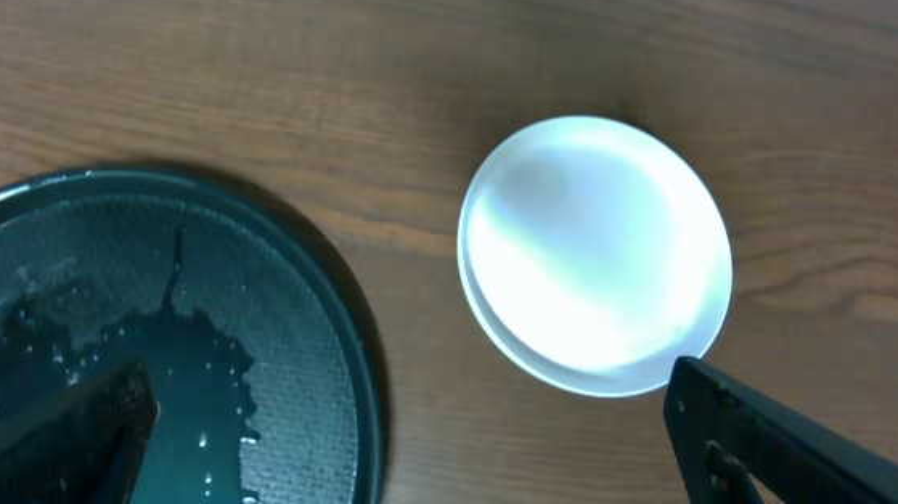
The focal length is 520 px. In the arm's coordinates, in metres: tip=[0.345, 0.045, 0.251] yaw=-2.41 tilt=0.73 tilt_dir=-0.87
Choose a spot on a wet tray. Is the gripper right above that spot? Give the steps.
Wet tray: at (285, 350)
Going straight down, the gripper lands at: (390, 382)
Error right in the image ≈ -0.068 m
Error up in the image ≈ 0.020 m
Image right, in the arm's axes = (cos(yaw), sin(yaw)) = (cos(-2.41), sin(-2.41)) = (-0.744, -0.668)
Image up, in the arm's axes = (-sin(yaw), cos(yaw)) = (0.668, -0.744)
Move = error right * image right + error up * image up = -0.068 * (-0.744, -0.668) + 0.020 * (0.668, -0.744) = (0.064, 0.031) m
New position = tip + move = (0.345, 0.045) + (0.064, 0.031) = (0.409, 0.076) m
Distance to move = sqrt(0.064^2 + 0.031^2) = 0.071 m
Lined up (within 0.02 m)? 0.071 >= 0.02, so no
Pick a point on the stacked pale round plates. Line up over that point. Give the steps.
Stacked pale round plates: at (596, 254)
Going straight down, the gripper lands at: (390, 382)
Error right in the image ≈ 0.141 m
Error up in the image ≈ 0.086 m
Image right, in the arm's axes = (cos(yaw), sin(yaw)) = (cos(-2.41), sin(-2.41)) = (-0.744, -0.668)
Image up, in the arm's axes = (-sin(yaw), cos(yaw)) = (0.668, -0.744)
Move = error right * image right + error up * image up = 0.141 * (-0.744, -0.668) + 0.086 * (0.668, -0.744) = (-0.047, -0.158) m
New position = tip + move = (0.345, 0.045) + (-0.047, -0.158) = (0.298, -0.113) m
Distance to move = sqrt((-0.047)^2 + (-0.158)^2) = 0.165 m
Lined up already (within 0.02 m)? 0.165 >= 0.02, so no
